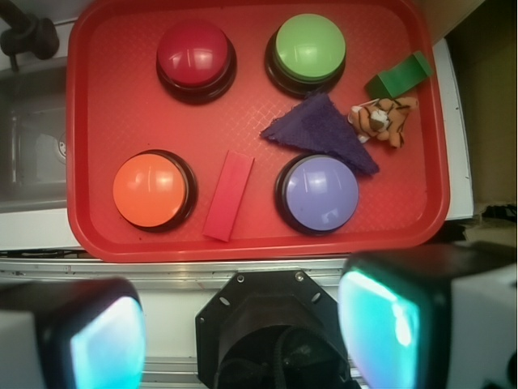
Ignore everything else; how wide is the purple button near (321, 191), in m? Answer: 0.081 m.
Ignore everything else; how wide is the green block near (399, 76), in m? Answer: 0.030 m.
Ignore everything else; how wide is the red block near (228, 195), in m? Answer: 0.028 m.
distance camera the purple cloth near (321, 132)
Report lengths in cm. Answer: 28.0 cm.
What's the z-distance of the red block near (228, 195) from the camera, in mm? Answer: 280 mm.
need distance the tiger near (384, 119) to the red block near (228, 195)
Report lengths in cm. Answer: 17.5 cm.
